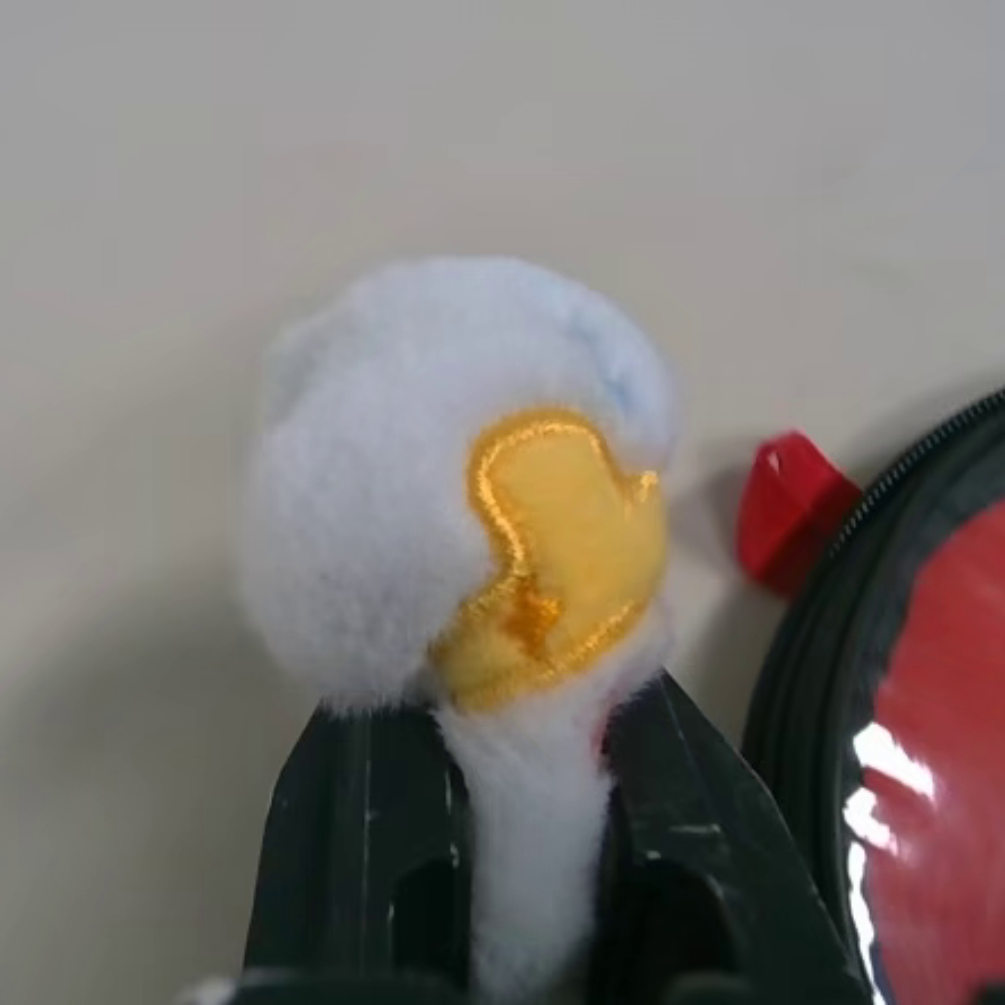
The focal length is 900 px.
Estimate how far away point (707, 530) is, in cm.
15.2
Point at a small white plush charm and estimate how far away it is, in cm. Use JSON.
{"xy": [456, 542], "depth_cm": 6.6}
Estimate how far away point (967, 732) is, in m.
0.124
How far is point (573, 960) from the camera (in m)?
0.067
